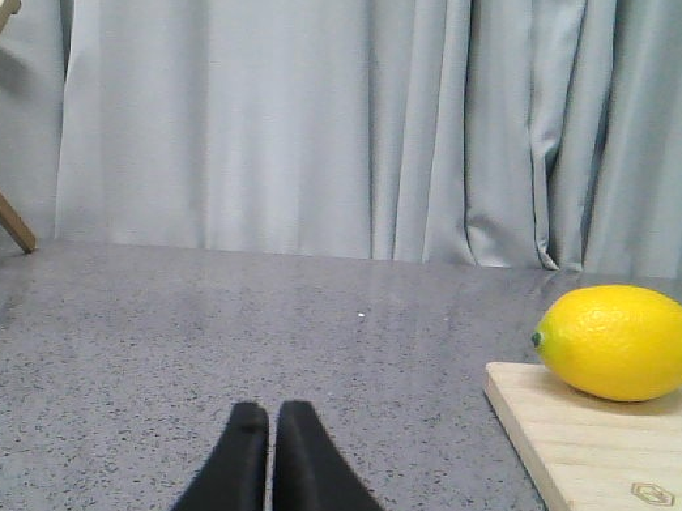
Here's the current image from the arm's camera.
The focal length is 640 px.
### How far is the lemon laterally from where the fingertips are (centimeters)?
18.3 right

### Guess how far the lemon is from the lens. (Unit: centimeters)
34.1

